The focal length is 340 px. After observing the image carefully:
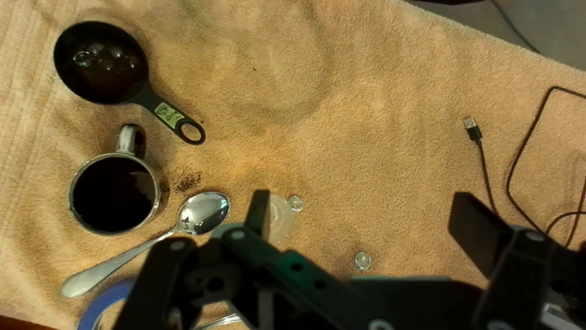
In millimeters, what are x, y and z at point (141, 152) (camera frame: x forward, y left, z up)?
(336, 154, 13)

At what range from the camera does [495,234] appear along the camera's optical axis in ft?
0.41

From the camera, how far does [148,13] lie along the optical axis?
0.39m

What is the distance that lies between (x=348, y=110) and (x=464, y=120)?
16.1cm

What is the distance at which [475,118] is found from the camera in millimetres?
450

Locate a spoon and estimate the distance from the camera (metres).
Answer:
(197, 218), 0.365 metres

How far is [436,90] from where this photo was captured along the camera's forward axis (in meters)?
0.44

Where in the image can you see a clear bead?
[295, 203]

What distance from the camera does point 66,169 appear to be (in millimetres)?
365

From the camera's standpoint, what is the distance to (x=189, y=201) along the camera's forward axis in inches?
14.71

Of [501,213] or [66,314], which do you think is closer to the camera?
[66,314]

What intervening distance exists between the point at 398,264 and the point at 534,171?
9.13 inches

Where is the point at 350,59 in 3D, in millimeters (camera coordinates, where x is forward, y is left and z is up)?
(425, -70, 134)

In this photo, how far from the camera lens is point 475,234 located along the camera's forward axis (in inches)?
5.41

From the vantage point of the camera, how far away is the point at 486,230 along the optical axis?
0.13 meters

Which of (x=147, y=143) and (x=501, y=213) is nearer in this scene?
(x=147, y=143)

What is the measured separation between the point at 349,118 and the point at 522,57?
26.5cm

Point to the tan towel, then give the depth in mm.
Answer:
[357, 151], 421 mm

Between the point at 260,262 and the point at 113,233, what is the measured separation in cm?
25.0

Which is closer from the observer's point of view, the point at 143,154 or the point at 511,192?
the point at 143,154
